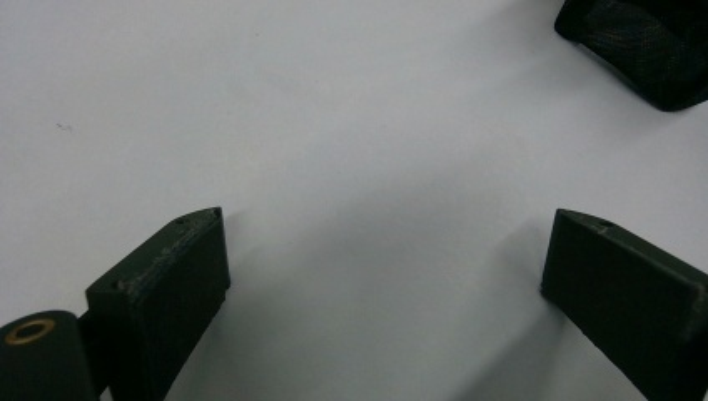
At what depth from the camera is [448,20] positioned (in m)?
0.151

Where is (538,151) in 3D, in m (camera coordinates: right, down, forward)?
(0.062, -0.017, 0.122)

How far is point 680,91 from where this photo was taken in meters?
0.123

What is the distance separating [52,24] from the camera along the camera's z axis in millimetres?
154

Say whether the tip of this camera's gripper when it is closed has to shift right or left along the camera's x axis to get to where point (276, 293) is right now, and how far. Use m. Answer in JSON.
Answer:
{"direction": "left", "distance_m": 0.031}

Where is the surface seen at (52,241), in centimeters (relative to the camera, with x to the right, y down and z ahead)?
(-9.1, 1.2, 10.9)

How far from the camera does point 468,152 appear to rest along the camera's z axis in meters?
0.121

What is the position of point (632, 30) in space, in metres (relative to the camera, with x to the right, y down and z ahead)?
(0.095, -0.058, 0.124)

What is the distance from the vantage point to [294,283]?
102mm

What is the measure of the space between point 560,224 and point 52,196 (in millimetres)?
149

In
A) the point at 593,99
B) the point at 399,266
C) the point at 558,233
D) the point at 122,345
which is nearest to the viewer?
the point at 122,345

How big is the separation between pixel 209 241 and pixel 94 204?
0.062 metres

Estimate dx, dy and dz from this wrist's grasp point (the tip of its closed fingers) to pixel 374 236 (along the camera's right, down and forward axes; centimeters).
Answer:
(-0.3, 0.3, -0.5)

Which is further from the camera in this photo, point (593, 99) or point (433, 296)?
point (593, 99)

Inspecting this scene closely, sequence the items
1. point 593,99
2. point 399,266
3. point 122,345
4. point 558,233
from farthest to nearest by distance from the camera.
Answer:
point 593,99 → point 399,266 → point 558,233 → point 122,345

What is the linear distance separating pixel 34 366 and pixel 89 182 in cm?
8.8

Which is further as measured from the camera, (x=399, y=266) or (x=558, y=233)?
(x=399, y=266)

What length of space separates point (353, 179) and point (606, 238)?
0.069m

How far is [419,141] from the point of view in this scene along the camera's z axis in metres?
0.123

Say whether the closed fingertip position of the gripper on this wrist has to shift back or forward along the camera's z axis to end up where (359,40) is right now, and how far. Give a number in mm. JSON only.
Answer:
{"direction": "forward", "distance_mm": 33}

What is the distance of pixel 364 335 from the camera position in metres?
0.096

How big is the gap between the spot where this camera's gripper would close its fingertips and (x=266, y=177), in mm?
41

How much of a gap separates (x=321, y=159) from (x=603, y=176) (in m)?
0.091

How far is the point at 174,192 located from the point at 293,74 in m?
0.061

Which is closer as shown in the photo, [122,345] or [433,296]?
[122,345]

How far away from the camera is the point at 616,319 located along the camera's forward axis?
0.069 meters

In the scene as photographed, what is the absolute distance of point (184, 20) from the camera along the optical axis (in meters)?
0.154
